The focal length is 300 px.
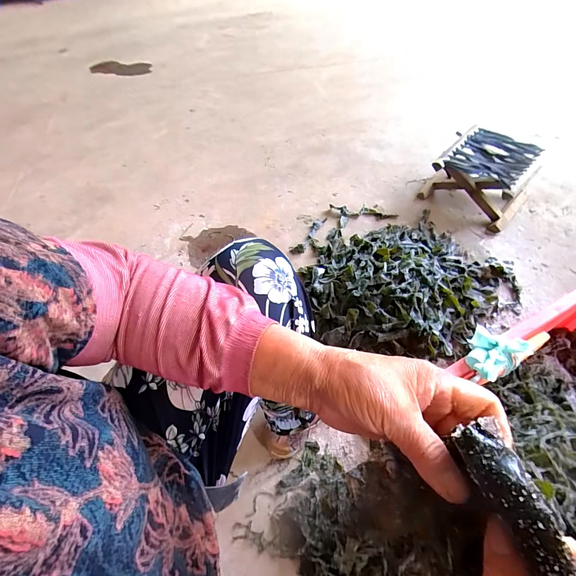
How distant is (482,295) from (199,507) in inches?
28.37

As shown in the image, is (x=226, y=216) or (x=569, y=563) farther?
(x=226, y=216)

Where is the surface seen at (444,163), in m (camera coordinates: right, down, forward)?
(0.437, -0.348, 0.851)

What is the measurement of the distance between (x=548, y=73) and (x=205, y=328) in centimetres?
180.5

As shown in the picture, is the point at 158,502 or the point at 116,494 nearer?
the point at 116,494

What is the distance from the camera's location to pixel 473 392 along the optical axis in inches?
7.40

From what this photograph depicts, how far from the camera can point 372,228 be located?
0.908 meters

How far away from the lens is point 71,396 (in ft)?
0.654

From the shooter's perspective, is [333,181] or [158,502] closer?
[158,502]

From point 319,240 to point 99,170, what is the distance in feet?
2.985

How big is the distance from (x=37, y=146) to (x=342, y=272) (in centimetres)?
146.8

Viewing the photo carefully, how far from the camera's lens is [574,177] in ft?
3.280

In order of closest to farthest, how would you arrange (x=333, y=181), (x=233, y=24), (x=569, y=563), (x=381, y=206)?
(x=569, y=563)
(x=381, y=206)
(x=333, y=181)
(x=233, y=24)

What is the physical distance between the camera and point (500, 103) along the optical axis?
136.4 centimetres

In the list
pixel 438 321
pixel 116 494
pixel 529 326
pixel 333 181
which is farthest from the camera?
pixel 333 181

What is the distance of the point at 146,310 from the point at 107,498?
0.121 meters

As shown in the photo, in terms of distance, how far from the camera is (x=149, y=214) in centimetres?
101.4

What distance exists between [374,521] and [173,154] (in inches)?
49.07

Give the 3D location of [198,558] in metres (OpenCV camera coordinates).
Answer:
(-0.070, 0.212, 0.238)

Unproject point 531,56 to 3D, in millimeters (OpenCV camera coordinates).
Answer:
(975, -926, 1219)

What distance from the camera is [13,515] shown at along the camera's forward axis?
134 millimetres

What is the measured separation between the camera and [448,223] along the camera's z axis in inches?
35.66

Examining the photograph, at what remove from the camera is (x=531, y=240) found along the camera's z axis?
860 millimetres
